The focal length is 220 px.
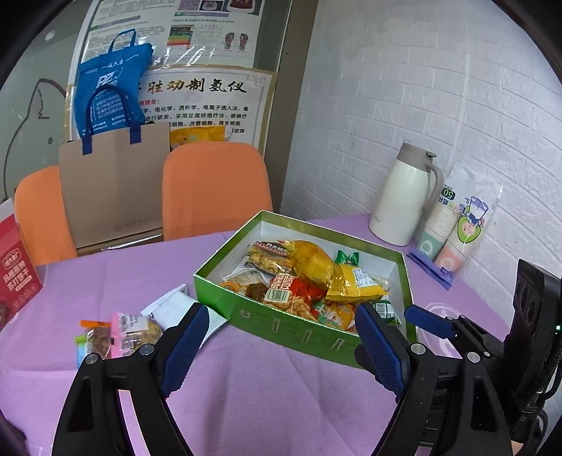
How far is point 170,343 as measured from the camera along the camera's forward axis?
7.4 centimetres

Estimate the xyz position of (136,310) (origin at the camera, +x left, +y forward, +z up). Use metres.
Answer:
(0.206, 0.248, -0.094)

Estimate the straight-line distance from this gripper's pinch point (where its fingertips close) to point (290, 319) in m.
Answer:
0.095

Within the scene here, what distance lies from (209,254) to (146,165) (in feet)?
1.488

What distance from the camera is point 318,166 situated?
0.869m

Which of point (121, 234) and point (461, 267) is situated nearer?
point (461, 267)

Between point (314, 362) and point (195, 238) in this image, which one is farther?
point (195, 238)

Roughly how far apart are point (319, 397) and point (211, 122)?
3.225 ft

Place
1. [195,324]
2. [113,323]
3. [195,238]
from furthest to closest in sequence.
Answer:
[195,238] > [113,323] > [195,324]

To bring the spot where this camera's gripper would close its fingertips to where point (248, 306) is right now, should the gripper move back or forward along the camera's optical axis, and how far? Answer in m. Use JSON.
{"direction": "forward", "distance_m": 0.097}

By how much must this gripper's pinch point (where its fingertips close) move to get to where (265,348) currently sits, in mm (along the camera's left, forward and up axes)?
(20, 114, -93)

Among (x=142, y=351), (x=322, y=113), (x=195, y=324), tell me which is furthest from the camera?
(x=322, y=113)

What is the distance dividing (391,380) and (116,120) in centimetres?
90.1

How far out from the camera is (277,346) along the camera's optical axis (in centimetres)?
24.9

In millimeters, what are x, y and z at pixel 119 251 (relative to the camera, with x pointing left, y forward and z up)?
(316, 336, -13)

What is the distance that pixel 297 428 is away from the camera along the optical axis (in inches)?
6.44

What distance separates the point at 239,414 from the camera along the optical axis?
0.169m

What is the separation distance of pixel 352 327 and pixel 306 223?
0.196 meters

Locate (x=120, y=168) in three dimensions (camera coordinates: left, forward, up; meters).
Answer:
(0.512, 0.518, 0.242)

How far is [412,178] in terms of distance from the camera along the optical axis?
0.417m

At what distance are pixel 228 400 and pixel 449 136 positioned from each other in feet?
2.224

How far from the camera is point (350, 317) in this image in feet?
0.914

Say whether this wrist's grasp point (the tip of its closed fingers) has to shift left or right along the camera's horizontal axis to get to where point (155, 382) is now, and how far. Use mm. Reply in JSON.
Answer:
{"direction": "left", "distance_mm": 44}

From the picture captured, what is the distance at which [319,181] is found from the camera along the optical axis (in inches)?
34.85

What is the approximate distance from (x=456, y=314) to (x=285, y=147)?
1005mm

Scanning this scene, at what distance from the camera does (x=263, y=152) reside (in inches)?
39.42
